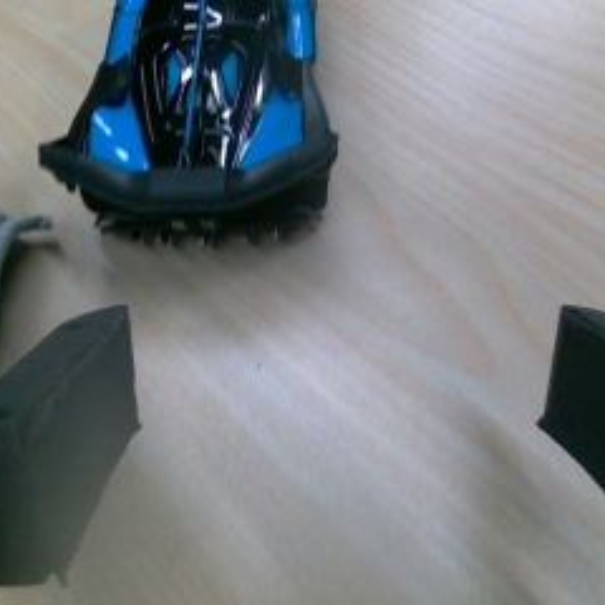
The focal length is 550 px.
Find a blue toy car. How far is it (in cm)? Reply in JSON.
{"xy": [192, 155], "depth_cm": 13.4}
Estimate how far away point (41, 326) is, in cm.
13.8
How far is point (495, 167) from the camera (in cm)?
16.3
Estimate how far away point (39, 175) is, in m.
0.165
